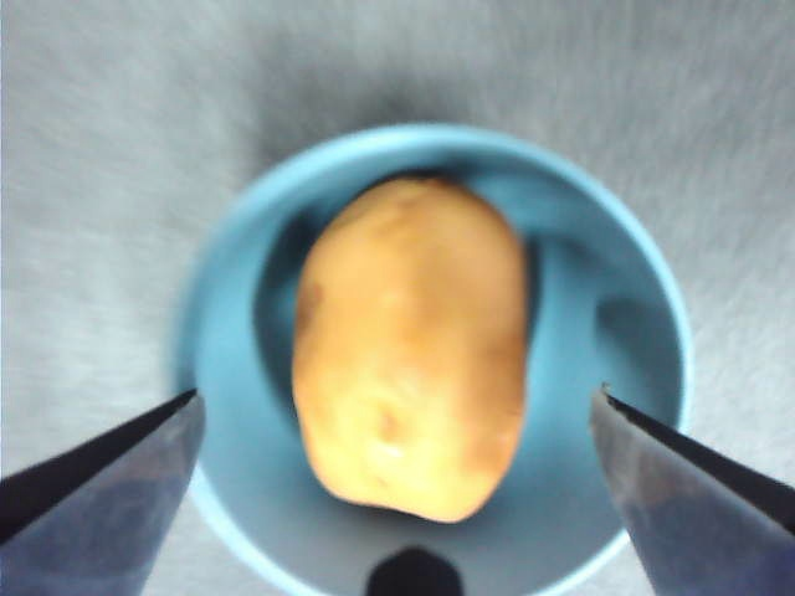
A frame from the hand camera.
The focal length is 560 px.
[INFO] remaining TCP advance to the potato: 0.4 inches.
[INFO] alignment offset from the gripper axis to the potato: Right 0.0 inches; up 0.5 inches.
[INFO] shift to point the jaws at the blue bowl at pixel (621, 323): Right 2.3 inches; up 0.4 inches.
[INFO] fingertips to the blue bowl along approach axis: 0.9 inches.
